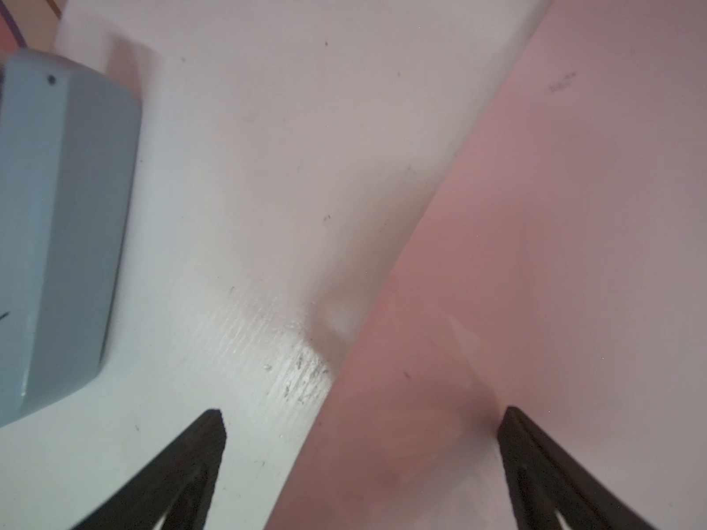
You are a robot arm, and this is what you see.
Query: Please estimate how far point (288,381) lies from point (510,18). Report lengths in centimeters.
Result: 16.1
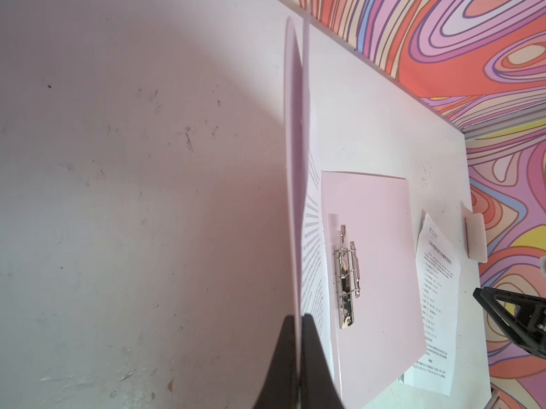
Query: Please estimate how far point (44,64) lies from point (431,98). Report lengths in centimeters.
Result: 71.0
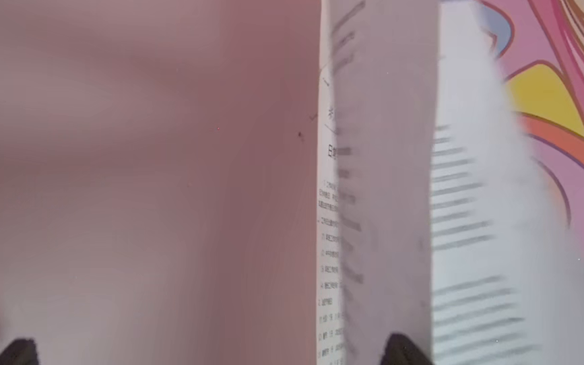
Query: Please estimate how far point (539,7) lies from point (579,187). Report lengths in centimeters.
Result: 20.7
